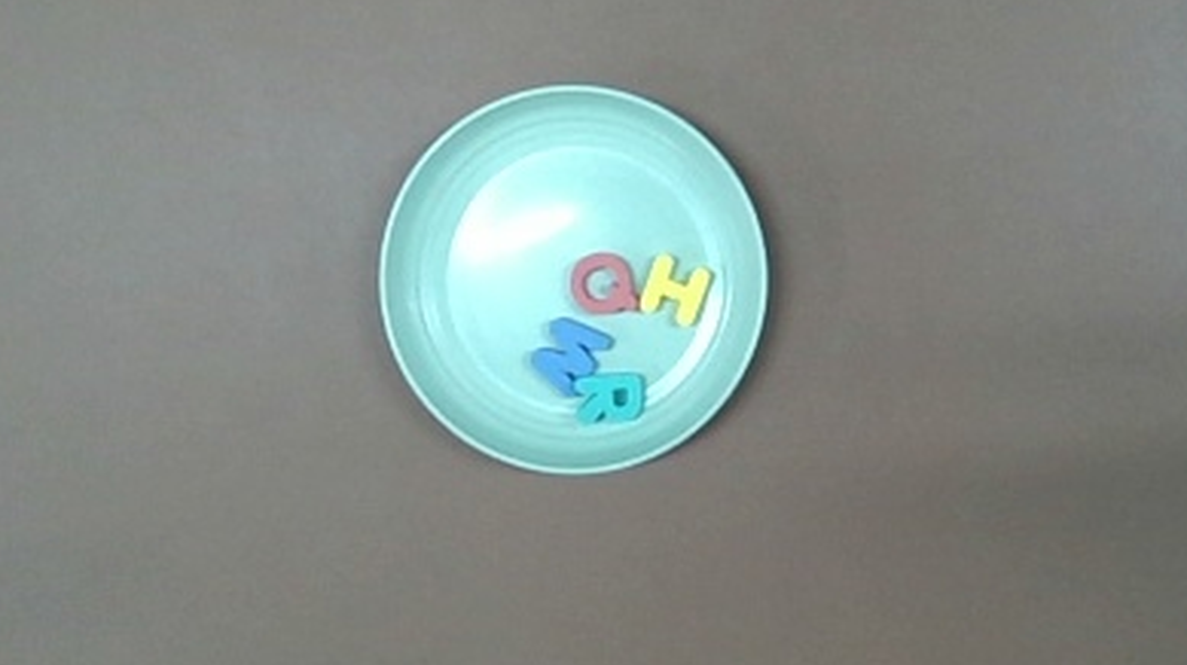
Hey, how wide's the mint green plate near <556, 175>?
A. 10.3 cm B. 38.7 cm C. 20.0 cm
C
